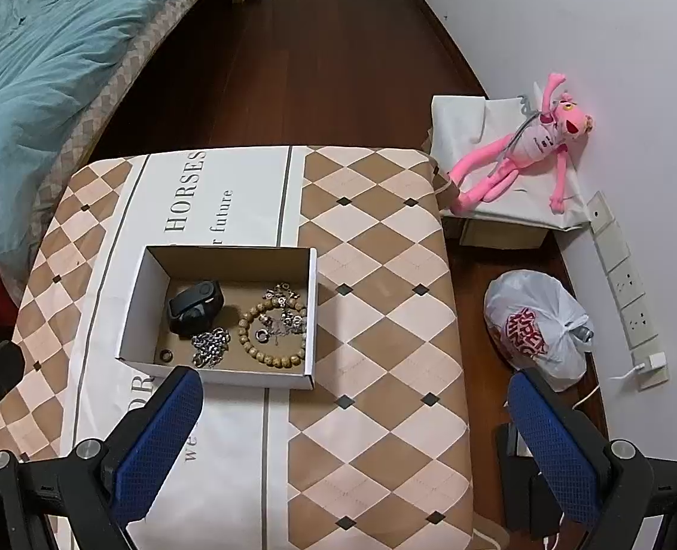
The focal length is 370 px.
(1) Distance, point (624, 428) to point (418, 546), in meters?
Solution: 0.622 m
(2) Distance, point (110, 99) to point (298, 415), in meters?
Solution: 0.753 m
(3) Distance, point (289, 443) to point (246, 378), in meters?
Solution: 0.077 m
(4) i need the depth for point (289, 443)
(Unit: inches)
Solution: 12.6 in
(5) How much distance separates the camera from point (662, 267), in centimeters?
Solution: 48.5 cm
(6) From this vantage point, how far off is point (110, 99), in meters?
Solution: 0.629 m
